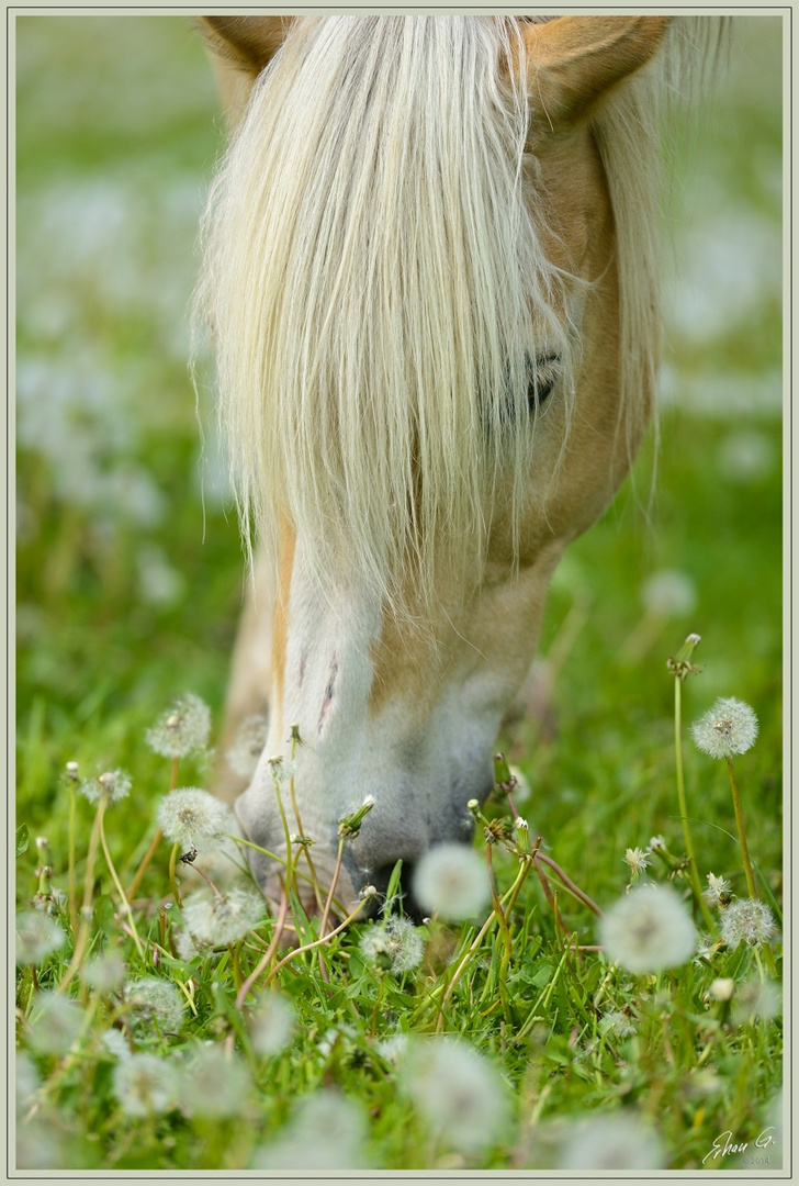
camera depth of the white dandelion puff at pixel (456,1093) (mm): 615
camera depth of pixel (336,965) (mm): 780
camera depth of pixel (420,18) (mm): 788
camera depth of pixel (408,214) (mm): 756
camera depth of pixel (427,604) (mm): 793
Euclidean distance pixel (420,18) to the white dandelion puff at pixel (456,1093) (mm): 495
